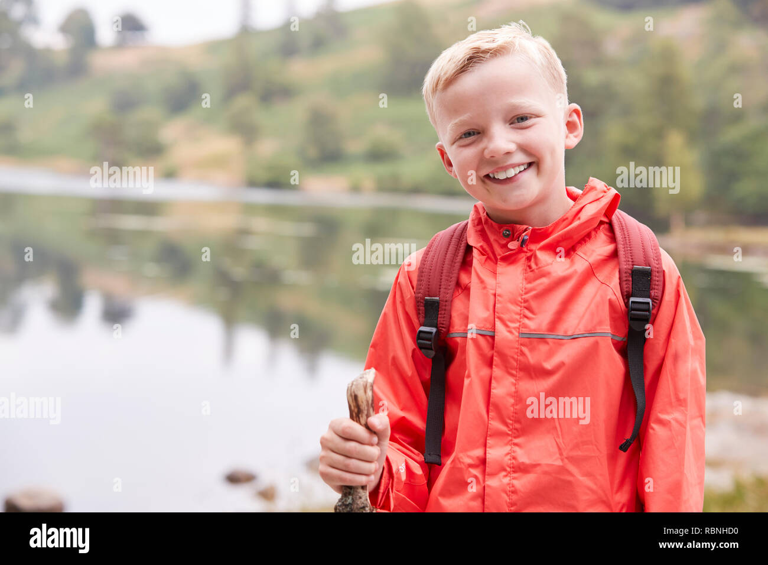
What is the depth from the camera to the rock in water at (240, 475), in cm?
699.0
